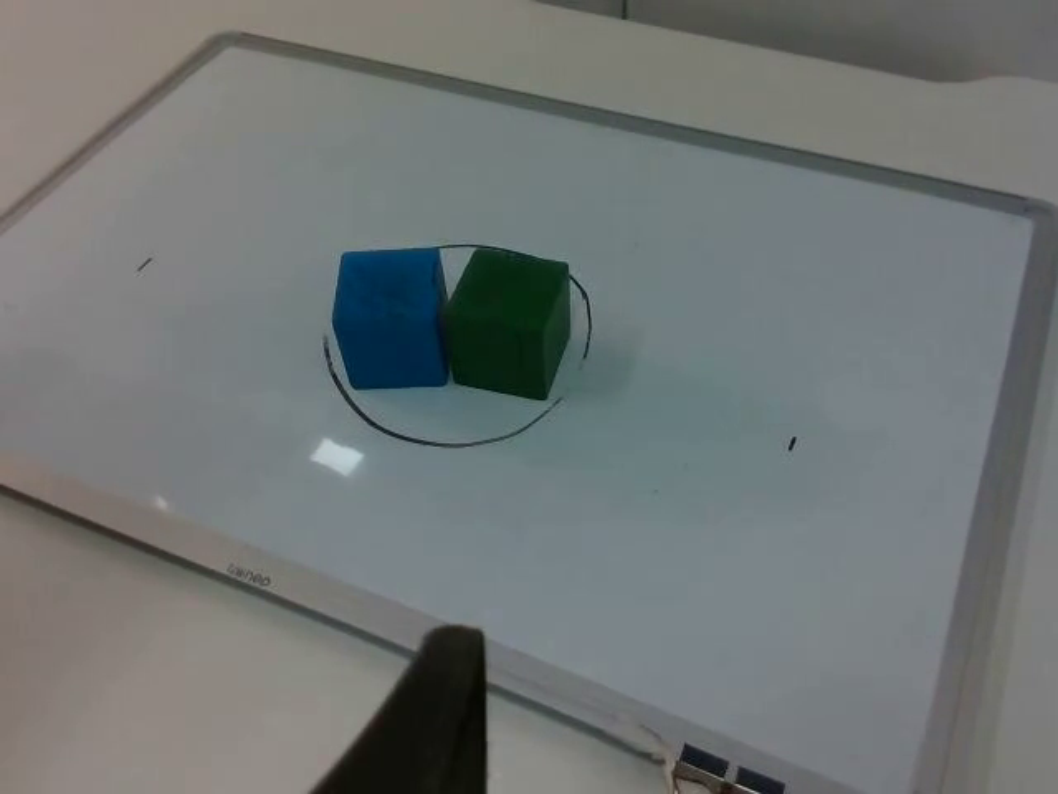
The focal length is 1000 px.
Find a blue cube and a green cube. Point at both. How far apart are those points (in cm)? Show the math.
Blue cube: at (390, 293), depth ≈ 47.6 cm
Green cube: at (508, 306), depth ≈ 46.5 cm
Gap across the image ≈ 5.6 cm
Depth gap = 47.6 - 46.5 = 1.1 cm
Straight-line distance = √(gap across the image² + depth gap²) = √(5.6² + 1.1²) = 5.7 cm
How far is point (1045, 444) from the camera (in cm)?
46.8
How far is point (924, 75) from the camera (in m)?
0.71
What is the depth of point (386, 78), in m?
0.70
